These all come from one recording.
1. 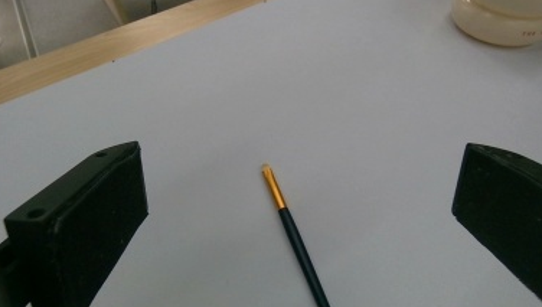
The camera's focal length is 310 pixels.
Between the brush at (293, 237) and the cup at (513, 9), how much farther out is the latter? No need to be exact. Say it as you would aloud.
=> eighty-six millimetres
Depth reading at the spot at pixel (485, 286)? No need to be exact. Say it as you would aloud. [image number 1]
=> one hundred ninety-two millimetres
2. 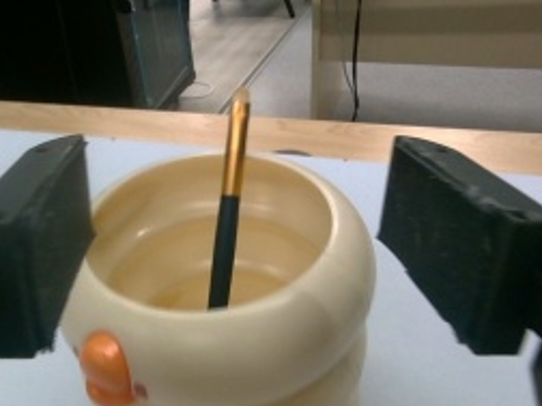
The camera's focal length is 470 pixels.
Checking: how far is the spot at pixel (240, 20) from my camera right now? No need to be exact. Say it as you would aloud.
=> three thousand two hundred seventy millimetres
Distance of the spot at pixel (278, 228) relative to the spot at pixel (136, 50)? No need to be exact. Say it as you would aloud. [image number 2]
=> one thousand six hundred millimetres
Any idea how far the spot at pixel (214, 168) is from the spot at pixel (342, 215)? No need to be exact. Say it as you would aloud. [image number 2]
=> fifty-eight millimetres
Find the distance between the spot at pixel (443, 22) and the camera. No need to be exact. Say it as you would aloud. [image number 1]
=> three hundred fifty-nine millimetres
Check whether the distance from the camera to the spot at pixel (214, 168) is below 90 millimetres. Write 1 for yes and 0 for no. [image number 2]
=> 0
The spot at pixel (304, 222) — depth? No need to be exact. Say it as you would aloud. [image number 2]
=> one hundred seventy-three millimetres
